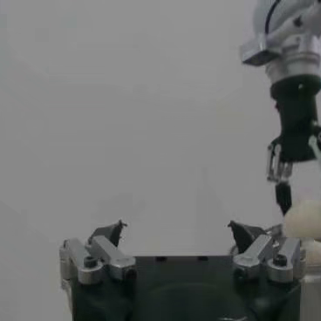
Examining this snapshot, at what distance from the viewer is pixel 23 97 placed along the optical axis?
0.70 metres

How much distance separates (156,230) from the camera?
0.70m

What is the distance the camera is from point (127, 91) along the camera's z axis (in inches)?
28.64

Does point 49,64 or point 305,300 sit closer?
point 305,300

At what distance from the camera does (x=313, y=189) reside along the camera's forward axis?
2.465 ft

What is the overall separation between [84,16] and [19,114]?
0.981 feet

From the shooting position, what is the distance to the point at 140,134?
72.1cm

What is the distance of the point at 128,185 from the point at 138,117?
172mm

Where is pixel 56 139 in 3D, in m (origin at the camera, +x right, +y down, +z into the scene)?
(-0.253, -0.050, 0.698)

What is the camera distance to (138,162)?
71.3cm

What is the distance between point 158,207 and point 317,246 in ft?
1.21

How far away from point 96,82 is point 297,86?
496 mm

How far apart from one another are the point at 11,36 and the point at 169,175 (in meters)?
0.52

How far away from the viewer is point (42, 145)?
2.274 ft

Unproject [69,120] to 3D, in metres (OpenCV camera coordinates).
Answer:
(-0.224, -0.097, 0.705)

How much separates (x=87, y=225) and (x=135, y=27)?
0.52 m

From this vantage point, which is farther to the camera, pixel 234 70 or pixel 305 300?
pixel 234 70

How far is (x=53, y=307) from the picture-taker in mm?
661

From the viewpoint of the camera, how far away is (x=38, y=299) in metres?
0.66

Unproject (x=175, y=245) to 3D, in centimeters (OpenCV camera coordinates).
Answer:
(3.5, 20.7, 69.8)
